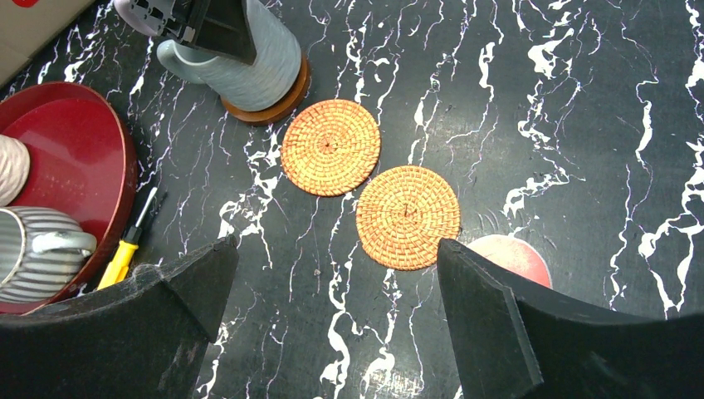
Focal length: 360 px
> What is the lateral distance, with direction, from the gripper tips to the ribbed grey mug at (47, 245)? (in centimeters) Just the number. Use signs: + is right.
-28.3
> I need the approach-axis distance from the fingertips to the ribbed grey mug at (47, 245). (in centimeters) Just the number.
10.9
